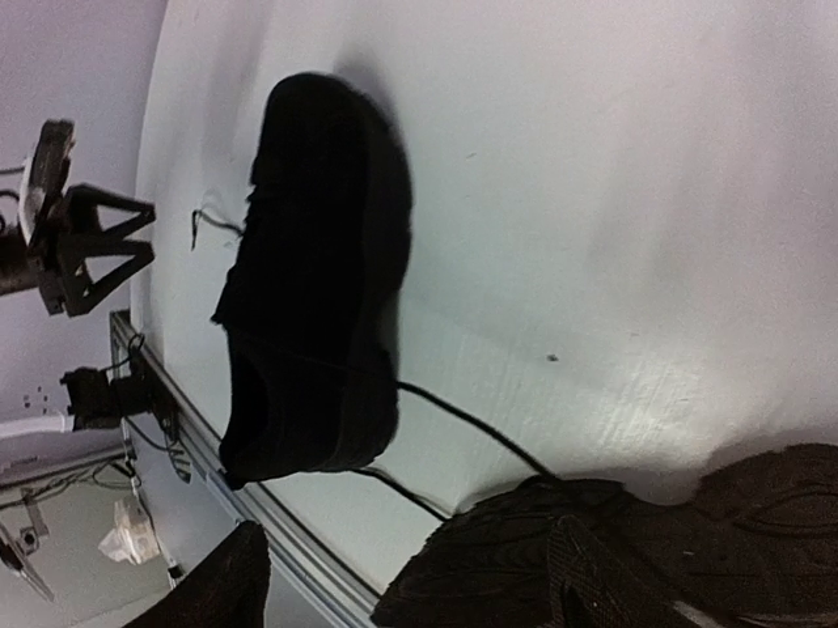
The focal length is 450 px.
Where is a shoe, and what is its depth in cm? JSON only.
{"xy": [316, 275], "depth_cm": 26.0}
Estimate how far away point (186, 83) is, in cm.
48.1
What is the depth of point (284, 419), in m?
0.259
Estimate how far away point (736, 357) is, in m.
0.172
